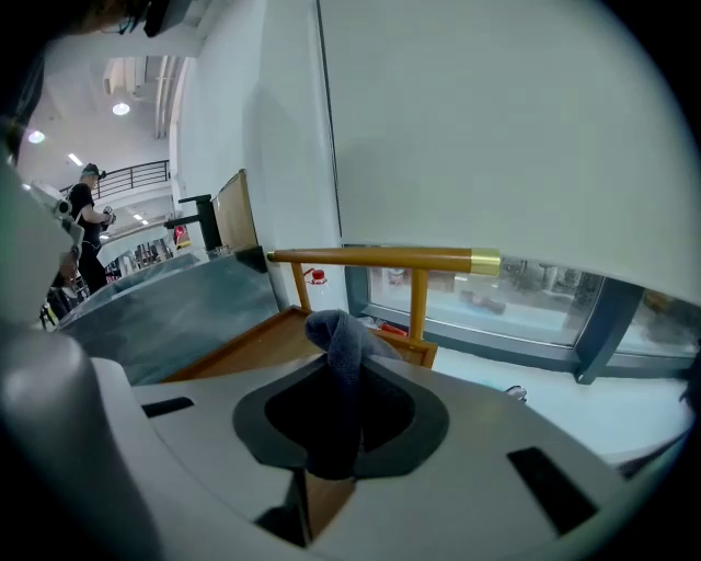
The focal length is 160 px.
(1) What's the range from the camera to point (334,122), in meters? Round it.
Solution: 0.39 metres.
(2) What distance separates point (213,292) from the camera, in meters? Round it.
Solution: 0.26 metres.
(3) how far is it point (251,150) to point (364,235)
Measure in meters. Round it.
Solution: 0.37 metres.
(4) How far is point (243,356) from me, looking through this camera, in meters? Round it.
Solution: 0.23 metres.
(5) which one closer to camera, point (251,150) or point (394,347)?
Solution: Point (394,347).
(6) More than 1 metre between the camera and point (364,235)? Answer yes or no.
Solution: No.
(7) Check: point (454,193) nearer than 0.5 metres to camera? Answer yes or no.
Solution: Yes.
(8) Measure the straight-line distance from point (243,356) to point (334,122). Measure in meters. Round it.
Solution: 0.62 metres.
